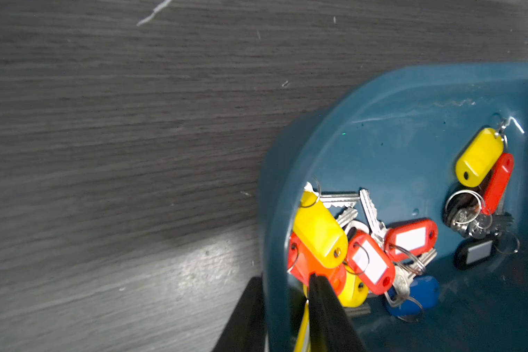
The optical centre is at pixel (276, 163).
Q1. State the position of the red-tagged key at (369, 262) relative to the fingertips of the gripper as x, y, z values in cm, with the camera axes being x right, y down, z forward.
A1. [5.0, 0.3, 3.6]

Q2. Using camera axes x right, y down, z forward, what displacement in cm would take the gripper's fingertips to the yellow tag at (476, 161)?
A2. [13.0, -5.0, 6.0]

